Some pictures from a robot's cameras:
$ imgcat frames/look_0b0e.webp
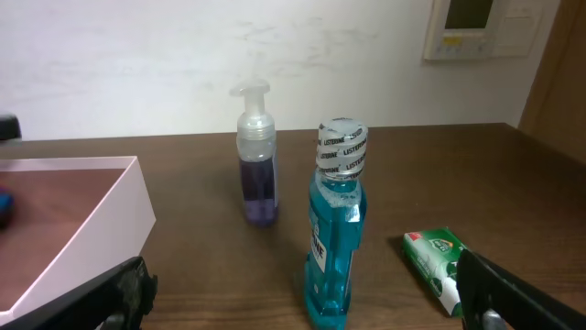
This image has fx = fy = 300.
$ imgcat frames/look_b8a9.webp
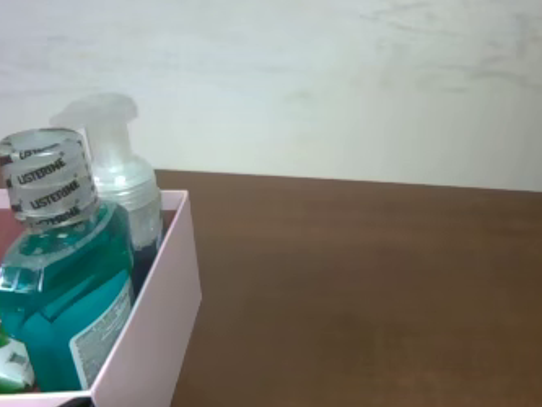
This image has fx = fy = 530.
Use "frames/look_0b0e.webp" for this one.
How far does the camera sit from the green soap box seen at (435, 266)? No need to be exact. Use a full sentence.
The range from the camera to the green soap box seen at (435, 266) is 276 mm.
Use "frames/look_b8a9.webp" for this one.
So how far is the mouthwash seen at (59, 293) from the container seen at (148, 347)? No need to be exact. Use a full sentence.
The mouthwash seen at (59, 293) and the container seen at (148, 347) sit about 68 mm from each other.
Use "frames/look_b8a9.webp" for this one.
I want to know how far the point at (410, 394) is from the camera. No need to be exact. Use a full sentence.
The distance between the lens and the point at (410, 394) is 318 mm.
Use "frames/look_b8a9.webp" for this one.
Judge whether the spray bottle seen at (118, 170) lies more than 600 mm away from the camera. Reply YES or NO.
NO
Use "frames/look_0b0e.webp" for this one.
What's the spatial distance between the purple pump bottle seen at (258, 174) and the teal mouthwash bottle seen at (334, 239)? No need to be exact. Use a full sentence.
Between the purple pump bottle seen at (258, 174) and the teal mouthwash bottle seen at (334, 239), the distance is 158 mm.
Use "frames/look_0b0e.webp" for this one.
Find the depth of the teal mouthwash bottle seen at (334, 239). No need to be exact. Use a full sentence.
From the lens, the teal mouthwash bottle seen at (334, 239) is about 196 mm away.
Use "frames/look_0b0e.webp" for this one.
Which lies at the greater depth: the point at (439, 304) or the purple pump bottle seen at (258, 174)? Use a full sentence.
Between the point at (439, 304) and the purple pump bottle seen at (258, 174), the one lying at greater depth is the purple pump bottle seen at (258, 174).
